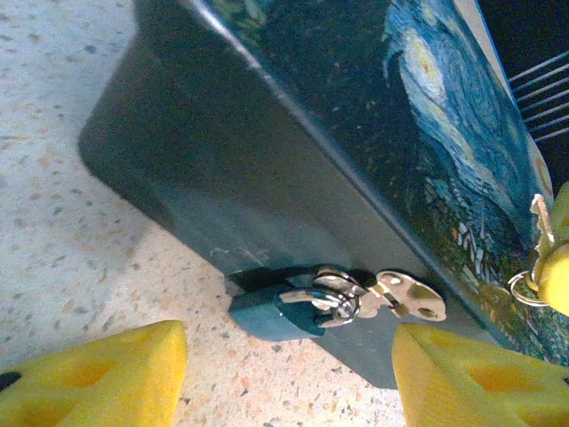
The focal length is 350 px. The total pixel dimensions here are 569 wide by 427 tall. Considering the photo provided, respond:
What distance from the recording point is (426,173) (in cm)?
8.4

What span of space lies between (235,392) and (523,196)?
0.132 metres

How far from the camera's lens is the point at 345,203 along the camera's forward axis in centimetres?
7.2

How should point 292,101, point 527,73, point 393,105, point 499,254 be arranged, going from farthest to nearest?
point 527,73 → point 499,254 → point 393,105 → point 292,101

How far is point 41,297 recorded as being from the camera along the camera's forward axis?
0.089m

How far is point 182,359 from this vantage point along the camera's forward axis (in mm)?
92

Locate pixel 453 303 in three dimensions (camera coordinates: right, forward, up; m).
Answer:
(0.040, 0.082, -0.022)

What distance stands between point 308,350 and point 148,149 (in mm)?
102

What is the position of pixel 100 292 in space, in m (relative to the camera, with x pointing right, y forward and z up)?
(-0.053, 0.099, -0.023)

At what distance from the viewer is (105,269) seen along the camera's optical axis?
0.101 m

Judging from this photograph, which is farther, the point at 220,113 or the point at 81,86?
the point at 81,86

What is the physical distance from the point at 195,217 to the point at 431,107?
0.246 feet

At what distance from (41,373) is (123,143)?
0.053 meters

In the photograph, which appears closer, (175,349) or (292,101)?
(292,101)

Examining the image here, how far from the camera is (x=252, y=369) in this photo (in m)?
0.123

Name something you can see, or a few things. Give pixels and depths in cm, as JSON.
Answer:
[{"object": "dark blue swirl-painted tin", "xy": [311, 133], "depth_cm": 6.2}, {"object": "silver key", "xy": [404, 296], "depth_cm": 8.5}, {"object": "small teal padlock", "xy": [271, 310], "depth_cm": 10.5}]

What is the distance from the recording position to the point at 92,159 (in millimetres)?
99

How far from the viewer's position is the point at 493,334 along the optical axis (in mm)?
86
